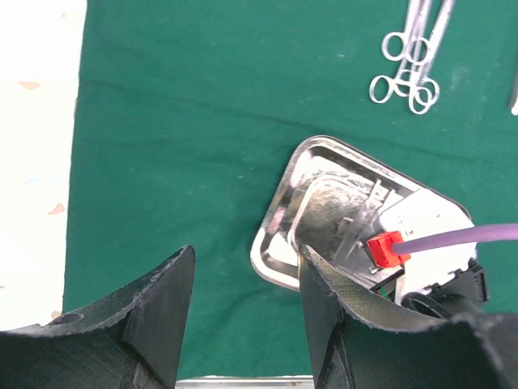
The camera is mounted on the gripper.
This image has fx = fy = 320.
- Does aligning the hand with the cloth located at x=202, y=93 involve moving right?
- nope
- Forward distance along the tool axis, fingertips to the cloth located at x=202, y=93?
- The forward distance from the fingertips along the gripper's axis to the cloth located at x=202, y=93 is 194 mm.
